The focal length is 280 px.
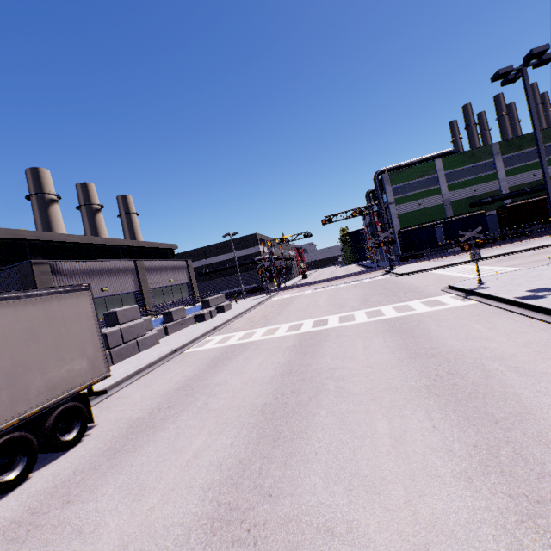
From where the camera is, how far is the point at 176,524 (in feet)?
12.7

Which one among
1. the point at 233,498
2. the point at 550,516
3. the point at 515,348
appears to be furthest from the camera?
the point at 515,348

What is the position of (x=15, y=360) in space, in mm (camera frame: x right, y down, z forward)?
(-5705, 1858, 6035)

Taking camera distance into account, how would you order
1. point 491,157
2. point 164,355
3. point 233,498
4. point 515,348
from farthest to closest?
point 491,157, point 164,355, point 515,348, point 233,498

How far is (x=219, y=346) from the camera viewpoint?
14.5m

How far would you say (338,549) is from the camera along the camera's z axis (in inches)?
120

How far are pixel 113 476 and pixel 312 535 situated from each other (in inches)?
164

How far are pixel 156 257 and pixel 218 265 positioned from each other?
1544 centimetres

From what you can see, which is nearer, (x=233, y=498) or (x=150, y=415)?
(x=233, y=498)

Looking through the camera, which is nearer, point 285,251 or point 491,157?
point 491,157

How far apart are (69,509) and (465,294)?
16027mm

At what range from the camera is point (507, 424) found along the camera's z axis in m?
4.38

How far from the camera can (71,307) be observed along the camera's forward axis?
24.7 feet

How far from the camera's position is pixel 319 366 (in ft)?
28.2

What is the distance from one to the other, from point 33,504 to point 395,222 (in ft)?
161

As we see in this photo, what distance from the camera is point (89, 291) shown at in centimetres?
815

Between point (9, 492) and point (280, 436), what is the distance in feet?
18.3

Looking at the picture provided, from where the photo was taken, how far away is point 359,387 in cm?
664

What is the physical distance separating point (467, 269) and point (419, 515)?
24379 millimetres

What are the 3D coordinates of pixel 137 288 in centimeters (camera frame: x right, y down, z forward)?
(-1132, 109, 2256)

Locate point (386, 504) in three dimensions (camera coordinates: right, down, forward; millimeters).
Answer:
(1399, 2879, 3457)

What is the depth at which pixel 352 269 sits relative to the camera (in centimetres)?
6656

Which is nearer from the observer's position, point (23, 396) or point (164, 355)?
point (23, 396)
